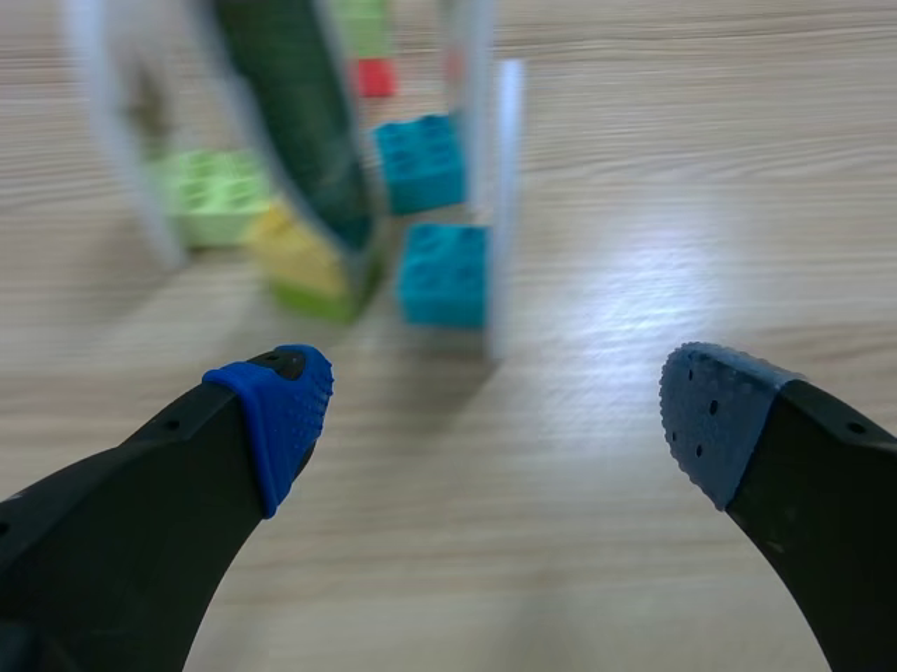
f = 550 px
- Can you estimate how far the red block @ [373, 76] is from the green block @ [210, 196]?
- 101mm
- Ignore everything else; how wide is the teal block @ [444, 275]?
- 31mm
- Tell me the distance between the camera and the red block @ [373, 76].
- 257mm
